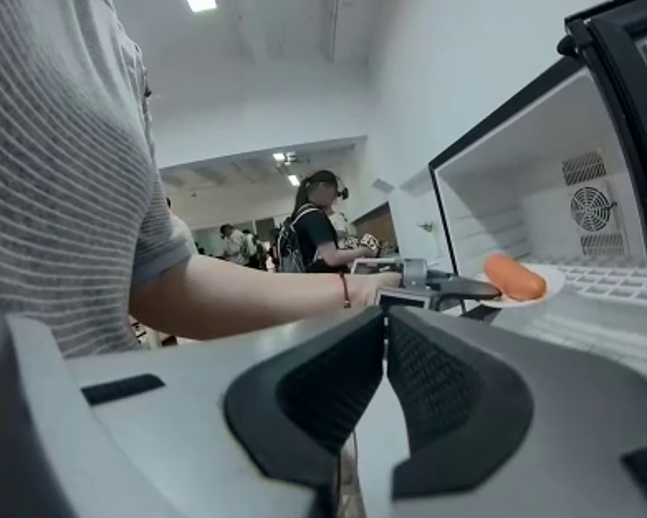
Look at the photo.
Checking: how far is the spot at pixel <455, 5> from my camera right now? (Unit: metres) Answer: about 0.702 metres
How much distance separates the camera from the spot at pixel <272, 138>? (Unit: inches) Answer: about 92.2 inches
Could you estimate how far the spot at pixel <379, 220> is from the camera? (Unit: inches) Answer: about 131.6 inches
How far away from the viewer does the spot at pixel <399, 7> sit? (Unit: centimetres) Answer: about 119.0 centimetres
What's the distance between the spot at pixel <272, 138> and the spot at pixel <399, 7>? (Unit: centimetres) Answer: about 168.7 centimetres
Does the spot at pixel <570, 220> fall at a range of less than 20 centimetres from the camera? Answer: no
